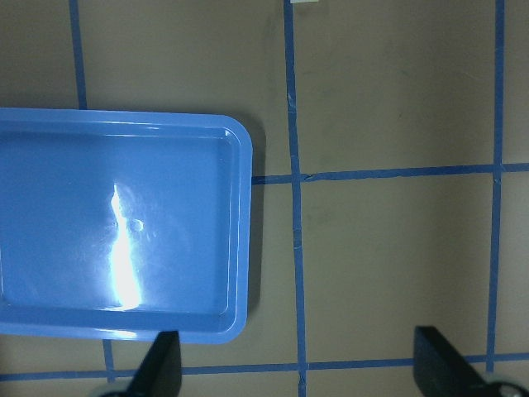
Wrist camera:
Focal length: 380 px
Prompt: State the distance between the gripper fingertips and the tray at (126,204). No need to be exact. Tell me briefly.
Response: Roughly 36 cm.

